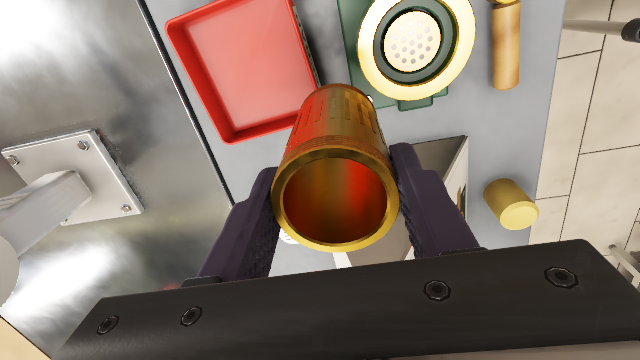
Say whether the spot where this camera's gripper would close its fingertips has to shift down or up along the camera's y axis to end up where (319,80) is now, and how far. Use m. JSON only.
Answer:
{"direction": "up", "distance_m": 0.106}

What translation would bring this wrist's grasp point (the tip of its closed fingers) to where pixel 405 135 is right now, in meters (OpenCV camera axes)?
(0.094, -0.049, 0.207)

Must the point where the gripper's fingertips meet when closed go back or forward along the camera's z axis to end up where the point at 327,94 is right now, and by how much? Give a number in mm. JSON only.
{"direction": "forward", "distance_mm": 24}

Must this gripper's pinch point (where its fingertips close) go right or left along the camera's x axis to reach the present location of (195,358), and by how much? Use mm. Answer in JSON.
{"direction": "left", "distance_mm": 31}

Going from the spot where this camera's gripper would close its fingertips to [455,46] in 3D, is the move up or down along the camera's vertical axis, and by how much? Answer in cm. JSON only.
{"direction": "up", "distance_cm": 8.9}

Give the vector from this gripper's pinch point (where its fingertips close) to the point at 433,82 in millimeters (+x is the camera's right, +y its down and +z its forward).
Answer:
(75, -68, 69)

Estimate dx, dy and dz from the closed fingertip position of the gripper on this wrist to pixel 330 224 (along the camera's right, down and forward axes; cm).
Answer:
(-0.3, 2.6, -0.2)

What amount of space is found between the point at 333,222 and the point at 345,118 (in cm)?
5.1

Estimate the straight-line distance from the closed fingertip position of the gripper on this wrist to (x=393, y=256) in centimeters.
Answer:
20.9

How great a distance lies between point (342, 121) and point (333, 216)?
0.162 ft

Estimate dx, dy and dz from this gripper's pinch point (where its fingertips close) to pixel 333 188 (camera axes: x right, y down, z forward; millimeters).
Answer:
(0, 9, 26)

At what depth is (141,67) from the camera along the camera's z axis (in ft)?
1.11

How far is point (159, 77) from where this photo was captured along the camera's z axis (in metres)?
0.34

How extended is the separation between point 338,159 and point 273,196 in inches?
3.69

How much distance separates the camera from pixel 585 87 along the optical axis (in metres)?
1.14

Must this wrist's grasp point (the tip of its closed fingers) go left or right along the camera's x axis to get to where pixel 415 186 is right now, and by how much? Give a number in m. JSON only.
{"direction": "right", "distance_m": 0.026}

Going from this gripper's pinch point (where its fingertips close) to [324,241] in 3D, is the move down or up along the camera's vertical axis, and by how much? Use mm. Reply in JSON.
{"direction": "down", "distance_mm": 32}

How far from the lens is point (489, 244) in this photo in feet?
1.43

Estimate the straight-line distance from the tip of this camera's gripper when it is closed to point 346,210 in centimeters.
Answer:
2.1

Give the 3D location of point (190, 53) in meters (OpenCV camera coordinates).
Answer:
(-0.133, -0.130, 0.311)
